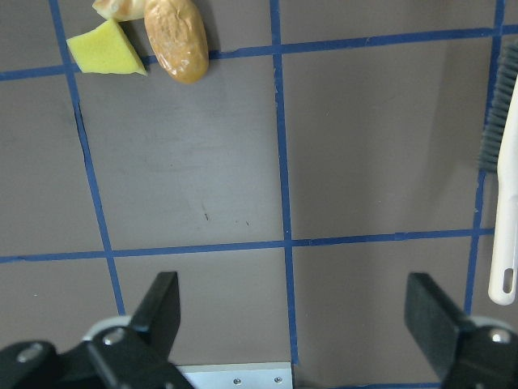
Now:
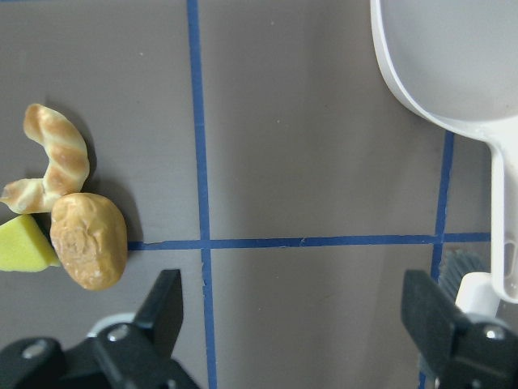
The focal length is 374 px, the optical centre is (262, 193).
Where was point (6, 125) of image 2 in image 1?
out of view
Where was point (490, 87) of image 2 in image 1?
out of view
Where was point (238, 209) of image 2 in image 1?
[306, 11]
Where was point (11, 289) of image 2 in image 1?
[103, 106]
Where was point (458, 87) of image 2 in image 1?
out of view
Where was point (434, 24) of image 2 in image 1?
out of view
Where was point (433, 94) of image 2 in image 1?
out of view
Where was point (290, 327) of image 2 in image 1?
[357, 128]
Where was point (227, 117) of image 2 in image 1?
out of view
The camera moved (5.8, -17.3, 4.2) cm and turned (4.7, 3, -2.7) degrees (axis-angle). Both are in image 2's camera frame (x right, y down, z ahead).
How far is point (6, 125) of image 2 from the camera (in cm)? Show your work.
In image 1: out of view, so can't triangulate
Depth by eye ~ 35.4 cm
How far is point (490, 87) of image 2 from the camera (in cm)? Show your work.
In image 1: out of view, so can't triangulate
Depth by eye ~ 35.6 cm
